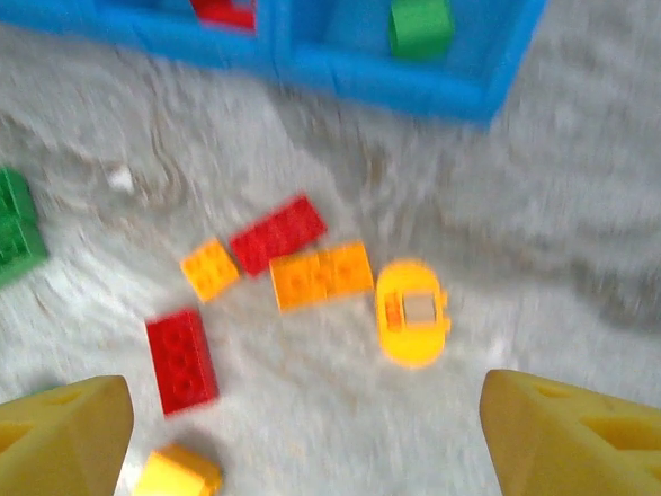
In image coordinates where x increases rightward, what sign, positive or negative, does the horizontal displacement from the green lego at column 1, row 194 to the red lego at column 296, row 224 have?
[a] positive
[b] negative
[a] positive

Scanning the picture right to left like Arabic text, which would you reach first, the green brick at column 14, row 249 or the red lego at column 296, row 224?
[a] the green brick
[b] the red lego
[b] the red lego

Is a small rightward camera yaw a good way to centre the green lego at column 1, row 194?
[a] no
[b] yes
[a] no

